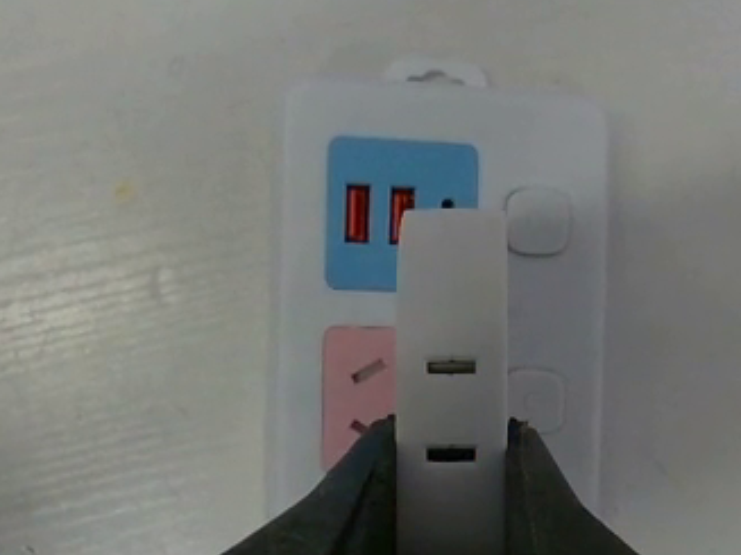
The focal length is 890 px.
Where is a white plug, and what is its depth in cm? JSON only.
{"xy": [452, 349], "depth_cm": 12.8}
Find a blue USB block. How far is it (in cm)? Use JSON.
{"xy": [381, 175], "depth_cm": 19.6}
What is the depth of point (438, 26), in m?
0.229
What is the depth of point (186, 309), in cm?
21.8
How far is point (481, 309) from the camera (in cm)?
13.0
